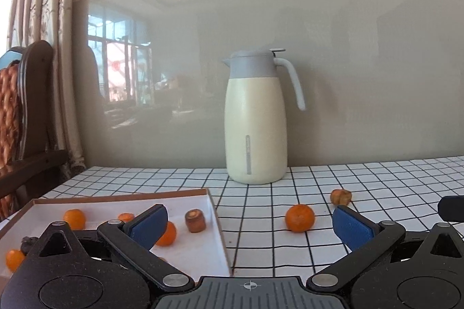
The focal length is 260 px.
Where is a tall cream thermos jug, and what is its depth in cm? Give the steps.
Location: (255, 120)
Edges: (263, 49), (266, 182)
Size in the image = √((266 - 263)² + (182 - 49)²) = 133 px
Physical size ≈ 26.7 cm
Distance = focal length · physical size / size in the image = 260 · 26.7 / 133 = 52.2 cm
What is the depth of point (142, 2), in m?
0.577
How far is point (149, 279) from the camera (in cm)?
6.1
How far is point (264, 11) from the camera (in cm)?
56.7
